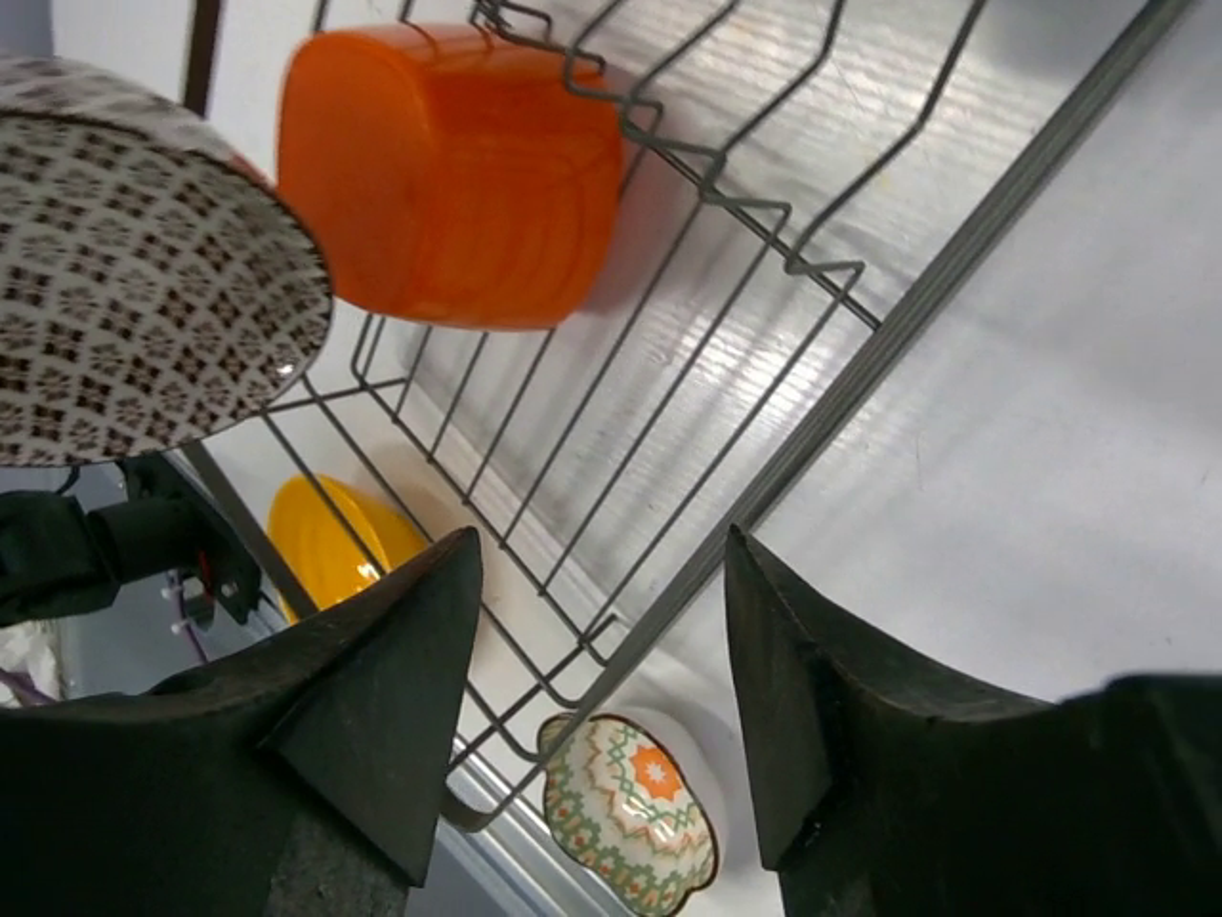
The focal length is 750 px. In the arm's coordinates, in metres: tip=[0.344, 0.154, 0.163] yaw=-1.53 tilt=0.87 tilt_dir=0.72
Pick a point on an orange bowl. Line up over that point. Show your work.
Orange bowl: pixel (451, 180)
Going straight down, the gripper lands at: (866, 426)
Gap right in the picture ≈ -0.099 m
Gap up in the picture ≈ 0.080 m
Picture right, in the arm's axes = (cos(yaw), sin(yaw)) = (cos(-1.53), sin(-1.53)) = (0.041, -0.999)
Picture up, in the arm's axes = (-sin(yaw), cos(yaw)) = (0.999, 0.041)
Move = gap right · picture right + gap up · picture up = -0.099 · (0.041, -0.999) + 0.080 · (0.999, 0.041) = (0.076, 0.102) m
New position = tip + move = (0.344, 0.154) + (0.076, 0.102) = (0.420, 0.256) m
Length of the move = √(0.076² + 0.102²) = 0.127 m
Already lined up (within 0.02 m)? 0.127 ≥ 0.02, so no
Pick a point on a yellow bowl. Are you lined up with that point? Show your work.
Yellow bowl: pixel (329, 562)
Going straight down, the gripper lands at: (866, 426)
Gap right in the picture ≈ -0.315 m
Gap up in the picture ≈ -0.119 m
Picture right, in the arm's axes = (cos(yaw), sin(yaw)) = (cos(-1.53), sin(-1.53)) = (0.041, -0.999)
Picture up, in the arm's axes = (-sin(yaw), cos(yaw)) = (0.999, 0.041)
Move = gap right · picture right + gap up · picture up = -0.315 · (0.041, -0.999) + (-0.119) · (0.999, 0.041) = (-0.132, 0.310) m
New position = tip + move = (0.344, 0.154) + (-0.132, 0.310) = (0.212, 0.464) m
Length of the move = √((-0.132)² + 0.310²) = 0.337 m
Lined up (within 0.02 m)? 0.337 ≥ 0.02, so no
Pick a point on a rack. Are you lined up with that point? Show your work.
Rack: pixel (604, 444)
Going straight down, the gripper lands at: (866, 426)
Gap right in the picture ≈ -0.117 m
Gap up in the picture ≈ -0.022 m
Picture right, in the arm's axes = (cos(yaw), sin(yaw)) = (cos(-1.53), sin(-1.53)) = (0.041, -0.999)
Picture up, in the arm's axes = (-sin(yaw), cos(yaw)) = (0.999, 0.041)
Move = gap right · picture right + gap up · picture up = -0.117 · (0.041, -0.999) + (-0.022) · (0.999, 0.041) = (-0.027, 0.116) m
New position = tip + move = (0.344, 0.154) + (-0.027, 0.116) = (0.317, 0.270) m
Length of the move = √((-0.027)² + 0.116²) = 0.119 m
Lined up (within 0.02 m)? 0.119 ≥ 0.02, so no
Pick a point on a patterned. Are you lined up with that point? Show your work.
Patterned: pixel (167, 295)
Going straight down, the gripper lands at: (866, 426)
Gap right in the picture ≈ -0.121 m
Gap up in the picture ≈ 0.048 m
Picture right, in the arm's axes = (cos(yaw), sin(yaw)) = (cos(-1.53), sin(-1.53)) = (0.041, -0.999)
Picture up, in the arm's axes = (-sin(yaw), cos(yaw)) = (0.999, 0.041)
Move = gap right · picture right + gap up · picture up = -0.121 · (0.041, -0.999) + 0.048 · (0.999, 0.041) = (0.043, 0.123) m
New position = tip + move = (0.344, 0.154) + (0.043, 0.123) = (0.387, 0.277) m
Length of the move = √(0.043² + 0.123²) = 0.130 m
Lined up (within 0.02 m)? 0.130 ≥ 0.02, so no
